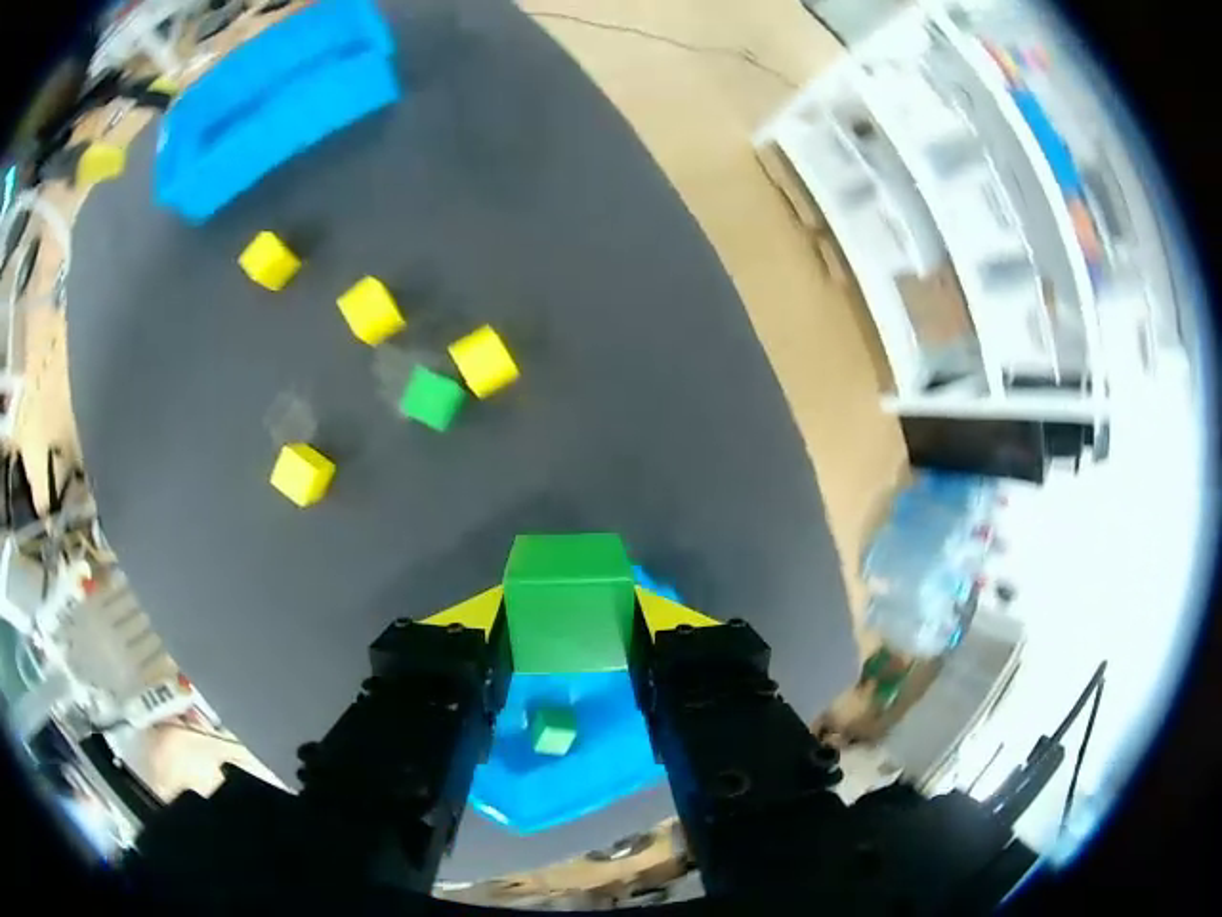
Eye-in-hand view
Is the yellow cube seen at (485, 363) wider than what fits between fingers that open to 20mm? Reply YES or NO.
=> YES
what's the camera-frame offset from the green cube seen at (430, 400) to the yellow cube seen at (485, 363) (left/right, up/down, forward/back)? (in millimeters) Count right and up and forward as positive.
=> 34, 22, 2
